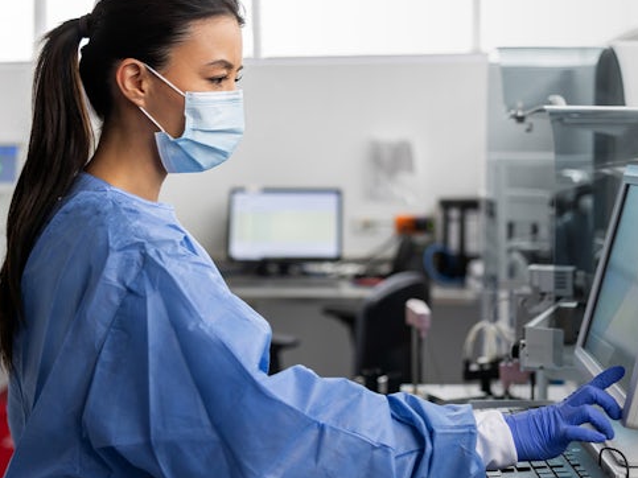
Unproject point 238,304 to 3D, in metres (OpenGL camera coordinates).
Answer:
(-0.09, -0.07, -1.09)

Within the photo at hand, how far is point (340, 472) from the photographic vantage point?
102 centimetres

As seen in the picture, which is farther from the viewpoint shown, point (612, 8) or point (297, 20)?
point (297, 20)

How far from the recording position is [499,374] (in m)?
2.15

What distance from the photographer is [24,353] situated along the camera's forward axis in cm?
121

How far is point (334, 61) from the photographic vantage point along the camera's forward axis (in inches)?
173

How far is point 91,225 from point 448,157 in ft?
11.1

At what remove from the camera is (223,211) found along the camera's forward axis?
4.40 metres

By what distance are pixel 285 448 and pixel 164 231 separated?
0.30 meters

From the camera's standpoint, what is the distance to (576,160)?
206cm

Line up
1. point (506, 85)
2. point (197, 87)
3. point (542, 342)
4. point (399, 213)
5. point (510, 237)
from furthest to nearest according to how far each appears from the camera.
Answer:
point (399, 213)
point (510, 237)
point (506, 85)
point (542, 342)
point (197, 87)

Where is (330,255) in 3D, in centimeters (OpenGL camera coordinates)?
(5, -7, -419)

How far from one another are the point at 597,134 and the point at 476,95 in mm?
2412

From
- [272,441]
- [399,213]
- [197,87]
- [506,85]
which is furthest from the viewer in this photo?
[399,213]

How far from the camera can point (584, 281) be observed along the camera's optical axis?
1.94 meters

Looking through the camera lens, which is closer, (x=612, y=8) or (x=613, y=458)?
(x=613, y=458)

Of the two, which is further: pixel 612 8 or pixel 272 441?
pixel 612 8

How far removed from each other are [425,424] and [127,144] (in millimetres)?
539

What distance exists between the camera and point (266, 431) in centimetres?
101

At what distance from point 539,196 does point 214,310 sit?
1.88m

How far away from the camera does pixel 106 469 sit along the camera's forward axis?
1083 mm

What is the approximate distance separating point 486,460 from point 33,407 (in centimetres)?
53

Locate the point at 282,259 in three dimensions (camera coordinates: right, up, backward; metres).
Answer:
(-0.16, -0.09, -4.16)
